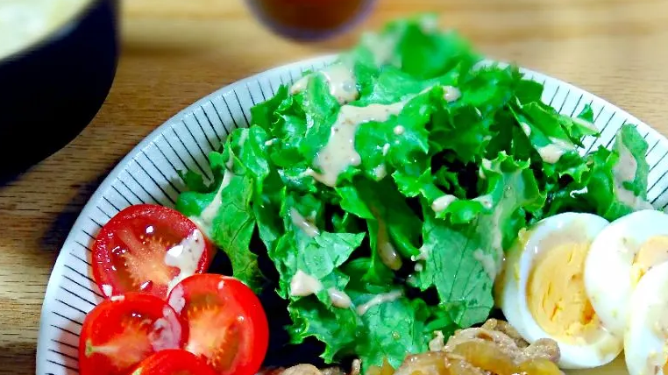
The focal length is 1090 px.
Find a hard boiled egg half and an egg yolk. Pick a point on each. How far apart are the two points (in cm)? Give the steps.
Hard boiled egg half: at (557, 289), depth ≈ 34.4 cm
Egg yolk: at (561, 293), depth ≈ 34.4 cm
Offset across the image ≈ 0.2 cm
Depth offset = 34.4 - 34.4 = 0.0 cm
Straight-line distance = √(offset across the image² + depth offset²) = √(0.2² + 0.0²) = 0.2 cm
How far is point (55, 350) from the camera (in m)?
0.323
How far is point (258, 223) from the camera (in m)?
0.345
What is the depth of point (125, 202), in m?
0.352
